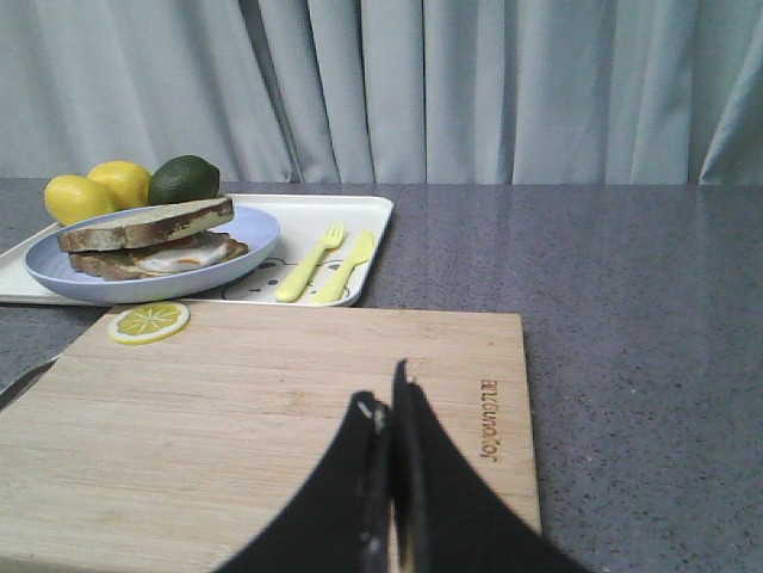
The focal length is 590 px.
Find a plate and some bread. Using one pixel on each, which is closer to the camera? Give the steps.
Plate: pixel (255, 227), depth ≈ 60.2 cm
Bread: pixel (160, 223), depth ≈ 47.4 cm
Comparison: 47.4 < 60.2
Closer: bread
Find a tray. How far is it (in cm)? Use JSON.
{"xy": [303, 215], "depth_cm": 68.7}
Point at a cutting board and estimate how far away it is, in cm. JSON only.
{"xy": [149, 456], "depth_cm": 33.0}
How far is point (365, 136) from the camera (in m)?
0.769
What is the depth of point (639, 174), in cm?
73.2
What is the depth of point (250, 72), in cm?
73.5
